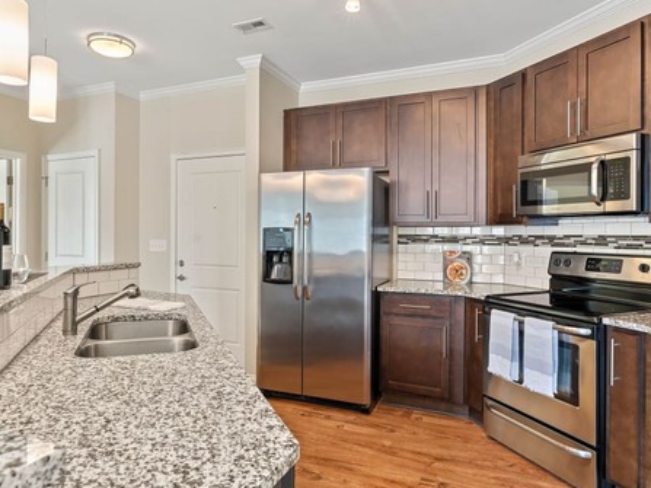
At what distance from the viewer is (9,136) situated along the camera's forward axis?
4048mm

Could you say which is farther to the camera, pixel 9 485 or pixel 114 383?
pixel 114 383

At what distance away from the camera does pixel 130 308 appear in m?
2.18

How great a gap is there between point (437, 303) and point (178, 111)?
9.58 ft

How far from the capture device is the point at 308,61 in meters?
3.45

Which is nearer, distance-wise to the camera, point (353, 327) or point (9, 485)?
point (9, 485)

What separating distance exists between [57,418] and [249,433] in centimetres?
43

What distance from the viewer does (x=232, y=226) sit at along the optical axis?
155 inches

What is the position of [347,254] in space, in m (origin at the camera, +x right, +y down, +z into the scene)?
(0.15, 0.07, 3.17)

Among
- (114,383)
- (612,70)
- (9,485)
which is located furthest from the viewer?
(612,70)

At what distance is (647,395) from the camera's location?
199 centimetres

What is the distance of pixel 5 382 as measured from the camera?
1.16 m

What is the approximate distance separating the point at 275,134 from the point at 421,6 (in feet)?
5.07

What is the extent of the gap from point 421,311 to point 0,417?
2601mm

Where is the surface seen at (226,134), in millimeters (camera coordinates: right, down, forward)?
(-893, -982, 3921)

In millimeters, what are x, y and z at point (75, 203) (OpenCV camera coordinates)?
(-2429, -397, 4199)

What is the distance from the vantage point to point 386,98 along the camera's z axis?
11.6 ft

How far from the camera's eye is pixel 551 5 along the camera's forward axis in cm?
263

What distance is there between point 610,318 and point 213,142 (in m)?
3.25

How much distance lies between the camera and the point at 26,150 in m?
4.20

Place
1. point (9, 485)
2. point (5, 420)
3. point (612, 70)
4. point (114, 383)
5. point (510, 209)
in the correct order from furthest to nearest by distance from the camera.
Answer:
point (510, 209) → point (612, 70) → point (114, 383) → point (5, 420) → point (9, 485)

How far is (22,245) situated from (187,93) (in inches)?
84.6
